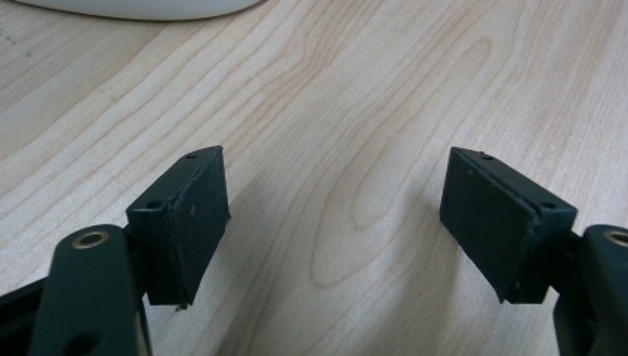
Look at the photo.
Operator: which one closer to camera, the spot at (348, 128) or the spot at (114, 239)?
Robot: the spot at (114, 239)
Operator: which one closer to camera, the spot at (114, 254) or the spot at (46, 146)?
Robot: the spot at (114, 254)
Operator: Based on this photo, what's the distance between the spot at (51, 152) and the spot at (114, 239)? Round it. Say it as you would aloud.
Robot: seven centimetres
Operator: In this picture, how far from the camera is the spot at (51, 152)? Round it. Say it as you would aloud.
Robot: eleven centimetres
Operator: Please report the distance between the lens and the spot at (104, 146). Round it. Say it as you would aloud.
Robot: eleven centimetres
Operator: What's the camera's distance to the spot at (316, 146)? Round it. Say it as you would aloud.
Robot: twelve centimetres
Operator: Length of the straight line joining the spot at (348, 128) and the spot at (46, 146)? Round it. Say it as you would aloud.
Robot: eleven centimetres
